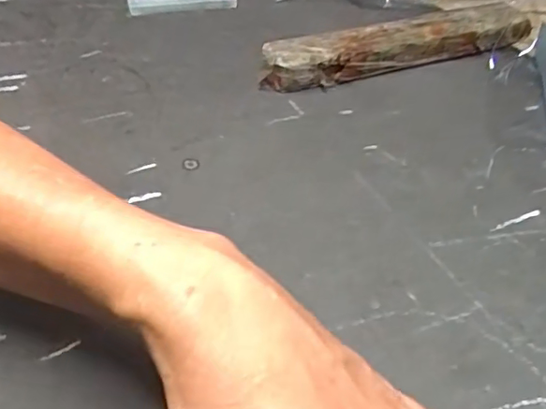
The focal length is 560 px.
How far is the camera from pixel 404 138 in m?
0.423

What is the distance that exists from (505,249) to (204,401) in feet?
0.809

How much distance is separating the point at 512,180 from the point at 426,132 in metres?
0.072

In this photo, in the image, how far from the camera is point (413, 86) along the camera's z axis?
0.484 metres

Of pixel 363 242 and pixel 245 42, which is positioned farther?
pixel 245 42

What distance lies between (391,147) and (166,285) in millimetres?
281

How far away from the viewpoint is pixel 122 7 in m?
0.572

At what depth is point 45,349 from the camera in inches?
10.51

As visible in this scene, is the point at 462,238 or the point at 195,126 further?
the point at 195,126

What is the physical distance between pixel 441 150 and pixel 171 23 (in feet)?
0.986

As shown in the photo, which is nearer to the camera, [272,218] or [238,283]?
[238,283]

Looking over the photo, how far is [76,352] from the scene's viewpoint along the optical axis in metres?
0.270

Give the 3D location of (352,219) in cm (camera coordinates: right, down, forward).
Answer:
(5.1, 1.0, 35.8)

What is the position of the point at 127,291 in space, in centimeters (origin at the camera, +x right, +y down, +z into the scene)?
(-4.4, 2.7, 17.0)

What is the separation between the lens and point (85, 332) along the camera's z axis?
0.906 feet

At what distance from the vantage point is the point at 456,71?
50.6 centimetres

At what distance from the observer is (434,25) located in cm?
50.8

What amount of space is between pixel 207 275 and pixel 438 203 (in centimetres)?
23.9

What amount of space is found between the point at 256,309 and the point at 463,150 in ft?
0.950

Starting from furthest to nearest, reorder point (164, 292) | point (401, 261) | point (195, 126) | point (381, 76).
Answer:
point (381, 76) > point (195, 126) > point (401, 261) > point (164, 292)

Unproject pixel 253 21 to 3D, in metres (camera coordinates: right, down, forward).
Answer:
(-0.021, -0.193, 0.588)

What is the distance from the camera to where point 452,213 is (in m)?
0.364

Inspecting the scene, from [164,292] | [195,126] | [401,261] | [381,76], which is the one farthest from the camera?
[381,76]
